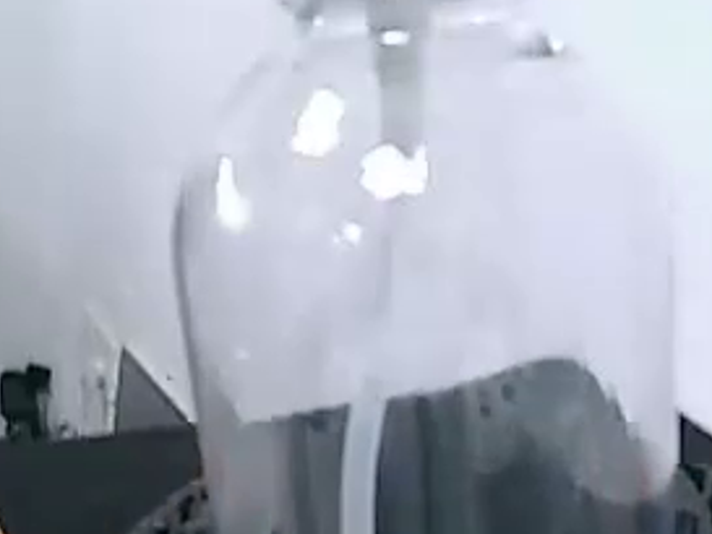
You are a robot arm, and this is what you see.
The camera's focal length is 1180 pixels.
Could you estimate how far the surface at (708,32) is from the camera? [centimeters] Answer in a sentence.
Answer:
The range from the camera to the surface at (708,32) is 54.2 centimetres.
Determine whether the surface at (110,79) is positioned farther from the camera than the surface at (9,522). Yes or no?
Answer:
Yes.
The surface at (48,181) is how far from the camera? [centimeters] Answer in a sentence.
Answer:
The distance from the camera to the surface at (48,181) is 139.3 centimetres.
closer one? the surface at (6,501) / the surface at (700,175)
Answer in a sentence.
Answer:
Of the surface at (6,501) and the surface at (700,175), nearest the camera position is the surface at (6,501).
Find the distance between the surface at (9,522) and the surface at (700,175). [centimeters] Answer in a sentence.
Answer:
The estimated distance from the surface at (700,175) to the surface at (9,522) is 33.9 centimetres.
